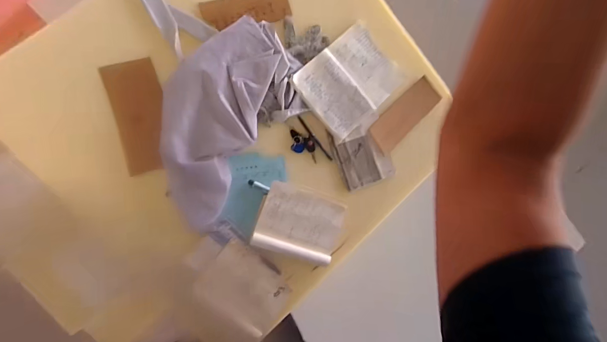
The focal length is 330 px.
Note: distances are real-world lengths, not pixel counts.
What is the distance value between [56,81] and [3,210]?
612mm

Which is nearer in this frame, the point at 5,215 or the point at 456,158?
the point at 456,158

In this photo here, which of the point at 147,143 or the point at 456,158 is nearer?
the point at 456,158

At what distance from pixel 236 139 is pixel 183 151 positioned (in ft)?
0.372

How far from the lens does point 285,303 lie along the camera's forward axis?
792 millimetres

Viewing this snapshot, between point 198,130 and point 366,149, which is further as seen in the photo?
point 366,149

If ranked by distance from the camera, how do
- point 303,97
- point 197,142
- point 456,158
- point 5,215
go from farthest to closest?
point 5,215, point 303,97, point 197,142, point 456,158

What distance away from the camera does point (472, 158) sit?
10.32 inches

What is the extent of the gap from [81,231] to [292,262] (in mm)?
500

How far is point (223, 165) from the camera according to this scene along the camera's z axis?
0.751 metres

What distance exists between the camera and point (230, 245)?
755 millimetres

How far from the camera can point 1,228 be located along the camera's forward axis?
1075 mm

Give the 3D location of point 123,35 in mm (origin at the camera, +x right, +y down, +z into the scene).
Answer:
(-408, -307, 780)

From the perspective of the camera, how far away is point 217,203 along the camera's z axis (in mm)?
754

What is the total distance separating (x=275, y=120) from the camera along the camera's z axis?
79.8cm

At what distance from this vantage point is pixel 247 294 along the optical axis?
755mm

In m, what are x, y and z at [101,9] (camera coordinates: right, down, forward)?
(-0.449, -0.359, 0.768)

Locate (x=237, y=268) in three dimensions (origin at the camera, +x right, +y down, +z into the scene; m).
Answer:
(-0.149, 0.220, 0.754)

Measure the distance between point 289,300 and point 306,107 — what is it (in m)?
0.468

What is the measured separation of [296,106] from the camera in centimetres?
81.0

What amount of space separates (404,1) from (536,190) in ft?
4.051

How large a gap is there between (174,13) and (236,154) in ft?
1.117

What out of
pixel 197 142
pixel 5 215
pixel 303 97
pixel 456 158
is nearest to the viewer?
pixel 456 158
